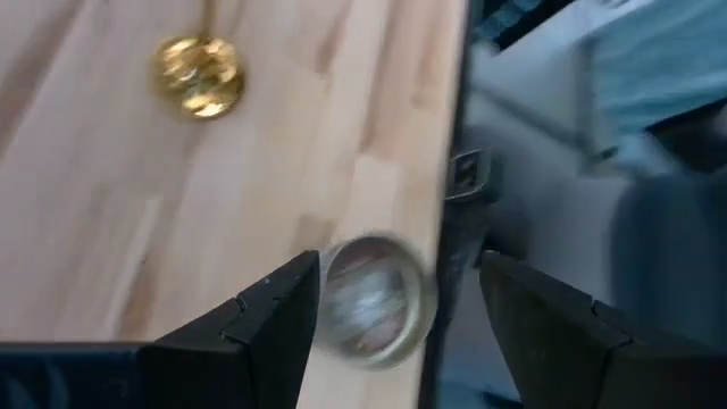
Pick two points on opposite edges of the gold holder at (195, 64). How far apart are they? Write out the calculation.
Real span ≈ 6.5 cm
Opposite edges: (154, 81), (234, 49)
Apparent span = √((234 - 154)² + (81 - 49)²) = 86 px
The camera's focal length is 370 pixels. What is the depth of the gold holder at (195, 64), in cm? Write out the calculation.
Distance from the camera = focal length · real span / apparent span = 370 · 6.5 / 86 = 28.0 cm
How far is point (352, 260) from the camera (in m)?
0.223
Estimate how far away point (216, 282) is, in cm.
25.4
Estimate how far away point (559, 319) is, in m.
0.068
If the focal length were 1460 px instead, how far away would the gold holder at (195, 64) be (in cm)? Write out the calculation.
Distance from the camera = focal length · real span / apparent span = 1460 · 6.5 / 86 = 110.3 cm
